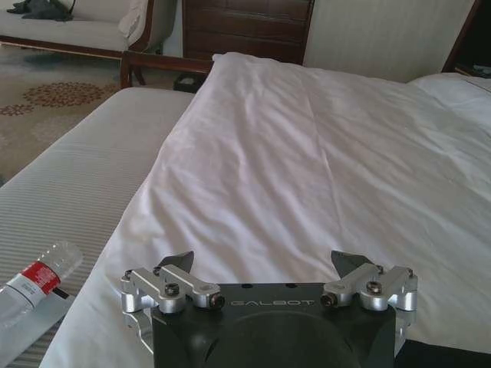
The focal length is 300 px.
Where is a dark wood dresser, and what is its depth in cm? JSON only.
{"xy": [263, 28], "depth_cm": 274.0}
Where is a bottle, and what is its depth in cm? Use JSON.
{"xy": [23, 293], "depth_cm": 50.3}
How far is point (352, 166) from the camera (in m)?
0.73
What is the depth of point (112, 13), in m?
3.02
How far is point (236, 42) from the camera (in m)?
2.82
